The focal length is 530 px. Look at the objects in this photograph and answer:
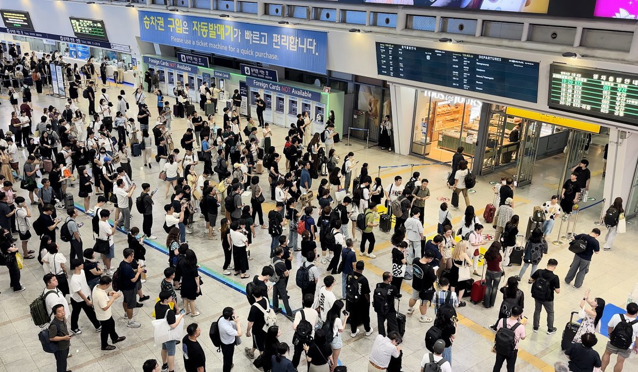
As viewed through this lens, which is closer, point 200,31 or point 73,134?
point 73,134

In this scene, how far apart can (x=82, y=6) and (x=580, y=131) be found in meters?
28.8

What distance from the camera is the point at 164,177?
49.4 feet

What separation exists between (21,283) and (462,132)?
14.1 m

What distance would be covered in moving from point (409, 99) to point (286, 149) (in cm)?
546

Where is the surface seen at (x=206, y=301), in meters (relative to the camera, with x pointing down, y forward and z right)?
(2.22, 10.17, -2.18)

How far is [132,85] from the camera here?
3253cm

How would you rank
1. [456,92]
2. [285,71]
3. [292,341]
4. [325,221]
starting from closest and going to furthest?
[292,341]
[325,221]
[456,92]
[285,71]

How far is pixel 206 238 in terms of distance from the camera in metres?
12.8

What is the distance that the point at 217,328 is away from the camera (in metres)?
7.49

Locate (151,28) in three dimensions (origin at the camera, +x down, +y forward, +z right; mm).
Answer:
(-8309, 27828, -8841)

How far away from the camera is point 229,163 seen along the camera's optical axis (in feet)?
59.5

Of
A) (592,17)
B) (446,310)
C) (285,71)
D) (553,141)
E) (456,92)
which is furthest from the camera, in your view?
(285,71)

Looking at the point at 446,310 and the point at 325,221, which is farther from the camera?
the point at 325,221

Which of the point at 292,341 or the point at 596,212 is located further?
the point at 596,212

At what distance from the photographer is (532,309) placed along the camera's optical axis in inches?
400

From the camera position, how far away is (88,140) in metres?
15.5

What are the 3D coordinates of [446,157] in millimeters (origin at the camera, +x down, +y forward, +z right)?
(-1046, 19062, 4597)

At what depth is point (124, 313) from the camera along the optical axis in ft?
32.2

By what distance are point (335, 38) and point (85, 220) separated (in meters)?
10.8

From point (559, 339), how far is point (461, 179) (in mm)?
5698

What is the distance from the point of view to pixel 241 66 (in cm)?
2431

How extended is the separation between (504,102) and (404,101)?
4.20 m
